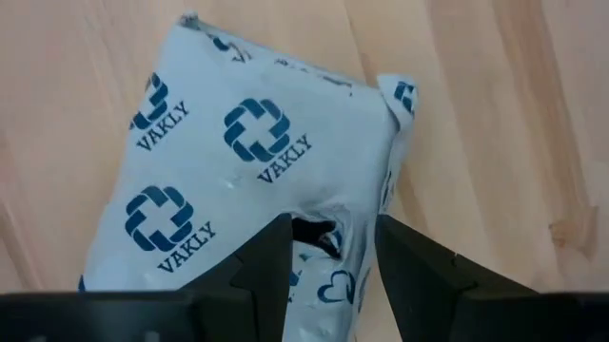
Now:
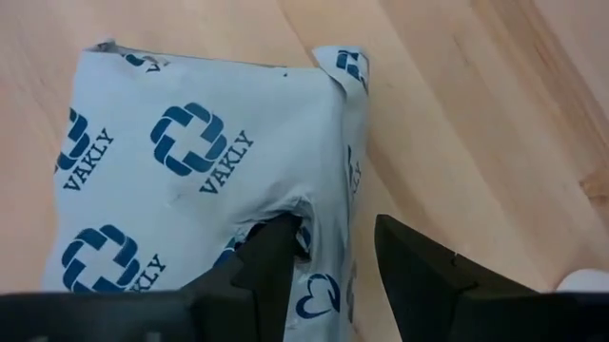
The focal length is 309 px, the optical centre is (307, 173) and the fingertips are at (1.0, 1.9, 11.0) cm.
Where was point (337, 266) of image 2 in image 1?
[358, 264]
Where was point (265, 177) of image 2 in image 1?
[315, 179]
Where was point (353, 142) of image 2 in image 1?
[394, 168]
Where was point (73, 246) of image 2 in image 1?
[138, 198]
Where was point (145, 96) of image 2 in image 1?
[225, 82]
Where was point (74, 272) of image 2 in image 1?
[136, 221]
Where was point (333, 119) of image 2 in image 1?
[383, 144]
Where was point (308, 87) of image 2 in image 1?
[368, 111]
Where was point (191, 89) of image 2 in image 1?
[269, 87]
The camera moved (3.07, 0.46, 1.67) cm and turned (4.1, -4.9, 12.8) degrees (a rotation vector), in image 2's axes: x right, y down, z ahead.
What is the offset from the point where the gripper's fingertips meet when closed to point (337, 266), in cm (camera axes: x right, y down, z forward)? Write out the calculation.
Same point in image 1: (358, 264)
Lens distortion: small
Without the rotation = (358, 264) rotated by (-4.1, 4.9, -12.8) degrees = (409, 273)
Parallax in x = 409 - 337 = 72 px
Pixels from centre = 409 - 307 = 102 px
Depth = (focal length * move right - pixels from centre * move ahead) / parallax = (309 * 3.07 - 102 * 1.67) / 72 = (948.63 - 170.34) / 72 = 778.29 / 72 = 10.8 cm
Right of the camera = (x - centre x) * depth / focal length = (337 - 307) * 10.8 / 309 = 1.0 cm
Down from the camera = (y - centre y) * depth / focal length = (266 - 173) * 10.8 / 309 = 3.3 cm
From the fingertips = (right, down, depth) - fingertips = (1.0, 3.3, 10.8) - (1.0, 1.9, 11.0) = (0.0, 1.4, -0.2) cm
Between the fingers? maybe
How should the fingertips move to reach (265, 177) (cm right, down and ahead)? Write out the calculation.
Same point in image 1: (315, 179)
Lens distortion: small
Without the rotation = (315, 179) rotated by (-4.1, 4.9, -12.8) degrees = (345, 196)
Parallax in x = 345 - 265 = 80 px
Pixels from centre = 345 - 307 = 38 px
Depth = (focal length * move right - pixels from centre * move ahead) / parallax = (309 * 3.07 - 38 * 1.67) / 80 = (948.63 - 63.46) / 80 = 885.17 / 80 = 11.1 cm
Right of the camera = (x - centre x) * depth / focal length = (265 - 307) * 11.1 / 309 = -1.5 cm
Down from the camera = (y - centre y) * depth / focal length = (177 - 173) * 11.1 / 309 = 0.1 cm
From the fingertips = (right, down, depth) - fingertips = (-1.5, 0.1, 11.1) - (1.0, 1.9, 11.0) = (-2.5, -1.8, 0.1) cm
Between the fingers? maybe
